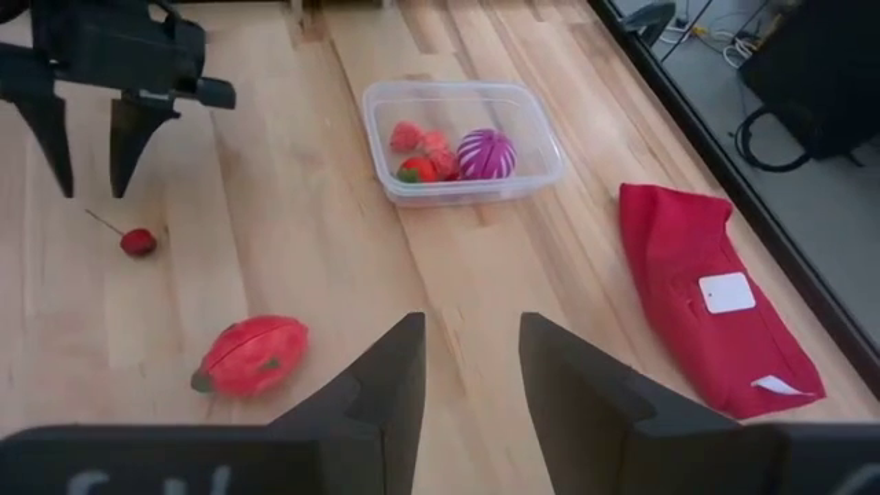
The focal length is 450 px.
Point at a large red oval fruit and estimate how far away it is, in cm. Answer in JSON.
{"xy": [257, 349], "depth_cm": 28.1}
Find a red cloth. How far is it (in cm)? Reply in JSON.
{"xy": [734, 348], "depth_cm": 39.8}
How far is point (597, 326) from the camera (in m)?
0.397
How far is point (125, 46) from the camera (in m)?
0.266
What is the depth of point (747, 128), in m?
1.933
